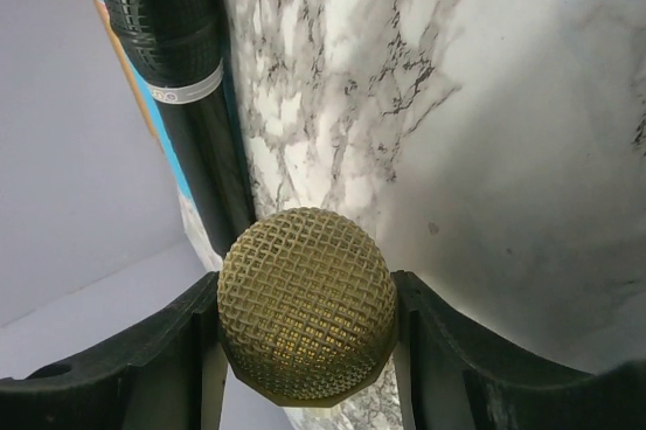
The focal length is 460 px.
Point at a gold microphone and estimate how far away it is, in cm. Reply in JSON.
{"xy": [307, 296], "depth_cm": 11.7}
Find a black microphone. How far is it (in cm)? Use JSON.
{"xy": [161, 5], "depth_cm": 17.5}
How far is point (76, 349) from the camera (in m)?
0.669
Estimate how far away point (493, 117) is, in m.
0.100
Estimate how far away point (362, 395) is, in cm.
28.0
